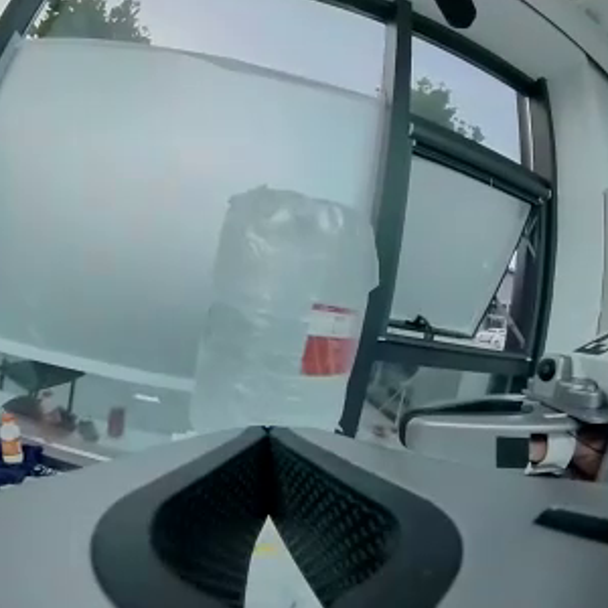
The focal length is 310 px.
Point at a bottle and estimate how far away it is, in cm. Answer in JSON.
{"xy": [286, 307], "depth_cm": 41.2}
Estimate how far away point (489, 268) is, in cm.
126.2
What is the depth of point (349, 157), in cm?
108.4
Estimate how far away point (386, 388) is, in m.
1.151
